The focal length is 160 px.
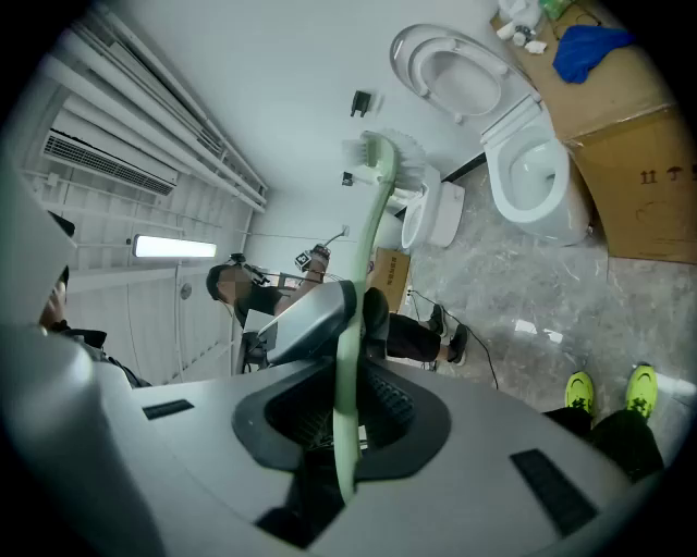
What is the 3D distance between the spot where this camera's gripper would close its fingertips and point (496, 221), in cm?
141.2

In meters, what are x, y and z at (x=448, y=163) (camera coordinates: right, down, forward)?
(0.971, -1.106, 1.262)

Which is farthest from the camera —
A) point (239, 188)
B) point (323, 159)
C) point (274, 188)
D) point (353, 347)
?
point (274, 188)

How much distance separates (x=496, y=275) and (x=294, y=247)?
11.286 feet

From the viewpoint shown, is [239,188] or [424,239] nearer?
[424,239]

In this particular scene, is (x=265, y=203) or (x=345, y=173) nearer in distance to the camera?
(x=345, y=173)

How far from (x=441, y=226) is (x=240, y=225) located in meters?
3.785

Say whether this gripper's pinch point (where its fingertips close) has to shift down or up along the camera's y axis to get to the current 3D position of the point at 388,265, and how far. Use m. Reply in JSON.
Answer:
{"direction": "up", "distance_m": 0.208}

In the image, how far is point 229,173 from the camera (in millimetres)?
1889

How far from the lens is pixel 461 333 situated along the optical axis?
3.346 feet

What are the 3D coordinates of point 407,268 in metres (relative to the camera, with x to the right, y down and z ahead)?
(0.836, -0.128, 2.221)

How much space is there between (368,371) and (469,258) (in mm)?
1451

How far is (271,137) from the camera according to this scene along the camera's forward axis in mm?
1589

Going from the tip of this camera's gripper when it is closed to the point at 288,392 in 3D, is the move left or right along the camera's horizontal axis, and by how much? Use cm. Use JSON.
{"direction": "left", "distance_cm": 2.0}

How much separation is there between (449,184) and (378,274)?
1364 millimetres

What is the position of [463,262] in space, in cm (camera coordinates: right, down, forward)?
(96.6, -12.2, 121.0)

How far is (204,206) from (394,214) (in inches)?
128.10

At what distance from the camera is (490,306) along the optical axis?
2.808 ft

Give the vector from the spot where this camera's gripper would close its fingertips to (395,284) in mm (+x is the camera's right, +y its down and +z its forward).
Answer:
(663, 47, 2102)

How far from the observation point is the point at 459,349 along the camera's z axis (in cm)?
97.6

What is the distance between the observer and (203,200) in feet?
6.538

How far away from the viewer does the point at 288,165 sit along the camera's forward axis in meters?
2.247

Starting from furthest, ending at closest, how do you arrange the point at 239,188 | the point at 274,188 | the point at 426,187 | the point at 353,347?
1. the point at 274,188
2. the point at 239,188
3. the point at 426,187
4. the point at 353,347

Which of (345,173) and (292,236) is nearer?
(345,173)

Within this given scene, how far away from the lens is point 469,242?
1170mm

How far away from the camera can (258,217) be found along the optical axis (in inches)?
134.29

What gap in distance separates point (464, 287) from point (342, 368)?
1.395 meters
